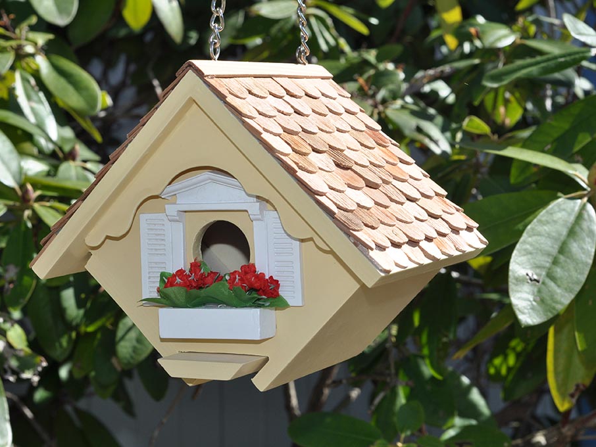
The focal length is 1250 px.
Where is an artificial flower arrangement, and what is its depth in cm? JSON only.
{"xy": [219, 288], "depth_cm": 69.2}
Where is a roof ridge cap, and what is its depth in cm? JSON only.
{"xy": [254, 69], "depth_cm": 71.9}
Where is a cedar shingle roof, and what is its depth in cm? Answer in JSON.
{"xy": [335, 165], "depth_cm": 69.0}
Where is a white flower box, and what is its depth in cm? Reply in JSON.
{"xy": [217, 323], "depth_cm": 68.6}
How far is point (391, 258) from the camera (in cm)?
64.6
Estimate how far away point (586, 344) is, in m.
0.871
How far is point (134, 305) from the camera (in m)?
0.743
